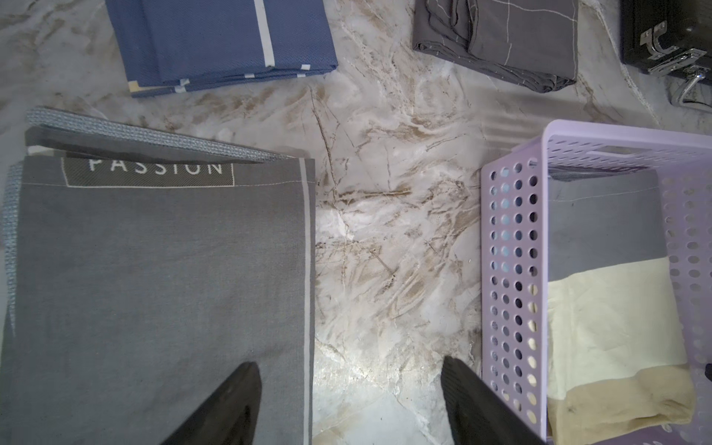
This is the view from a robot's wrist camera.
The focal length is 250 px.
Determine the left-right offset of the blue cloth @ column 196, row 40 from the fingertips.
Left by 5.1 in
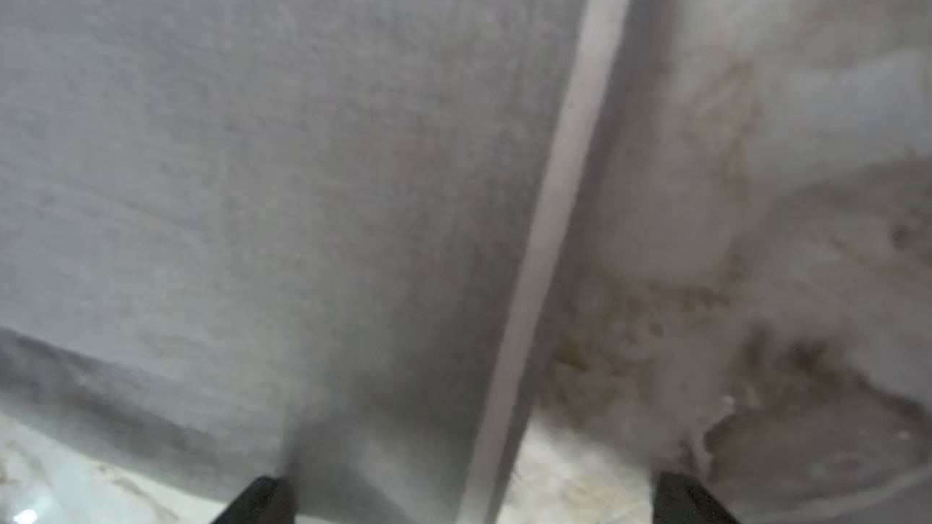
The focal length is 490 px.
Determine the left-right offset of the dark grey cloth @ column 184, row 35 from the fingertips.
Left by 1.6 in
